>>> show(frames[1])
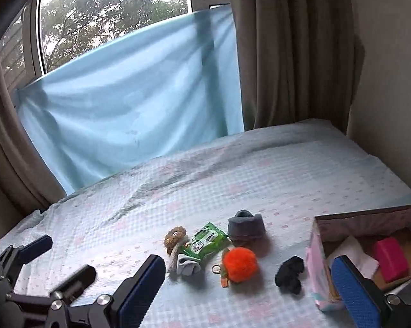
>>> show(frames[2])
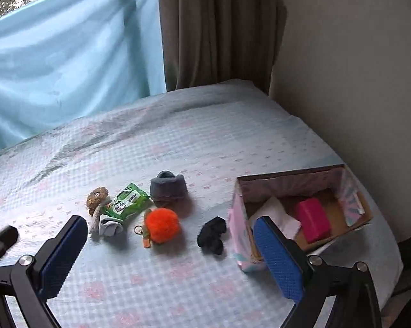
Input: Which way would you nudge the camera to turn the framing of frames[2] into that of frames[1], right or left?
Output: left
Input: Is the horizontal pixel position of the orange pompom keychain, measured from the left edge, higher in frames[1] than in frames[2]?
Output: yes
